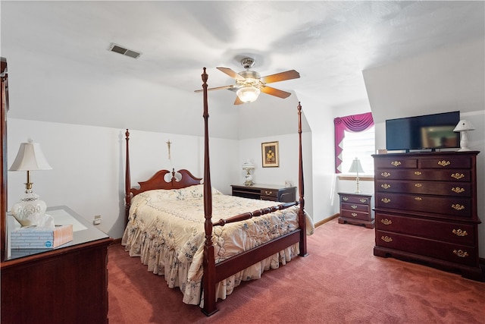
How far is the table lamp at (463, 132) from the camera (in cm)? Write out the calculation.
Edges: (466, 120), (459, 150)
Actual size ~ 37.4 cm
Size in the image = sqrt((466 - 459)**2 + (150 - 120)**2) = 31 px
Focal length ~ 230 px
Depth = focal length * actual size / size in the image = 230 * 37.4 / 31 = 277.5 cm
